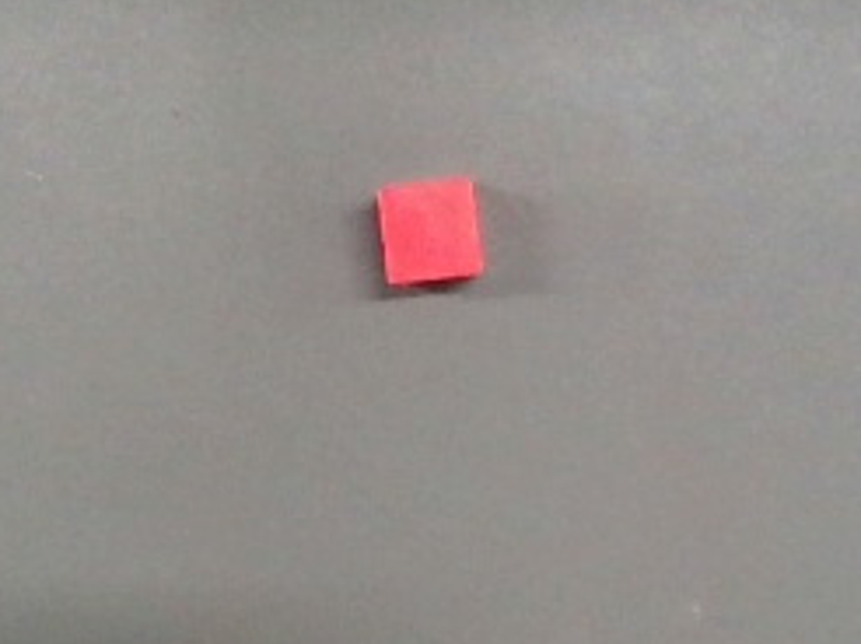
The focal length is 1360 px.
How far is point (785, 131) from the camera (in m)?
0.524
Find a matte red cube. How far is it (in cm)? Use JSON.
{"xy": [432, 232], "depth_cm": 51.1}
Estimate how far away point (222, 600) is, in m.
0.563
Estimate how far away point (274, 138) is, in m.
0.533
